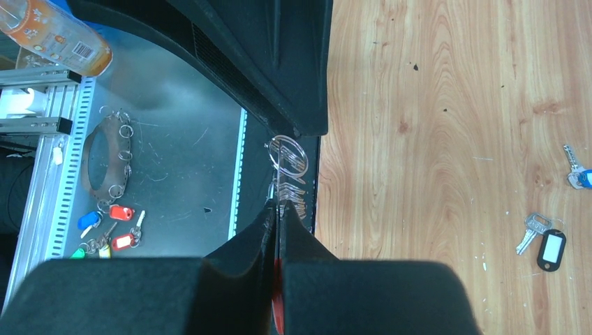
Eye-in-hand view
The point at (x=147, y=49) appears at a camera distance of 57.4 cm.
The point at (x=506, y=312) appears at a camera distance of 34.3 cm.
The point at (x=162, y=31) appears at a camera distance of 13.3 cm.
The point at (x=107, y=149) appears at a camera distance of 55.4 cm.
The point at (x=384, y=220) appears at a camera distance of 39.9 cm.
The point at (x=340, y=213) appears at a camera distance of 41.7 cm.
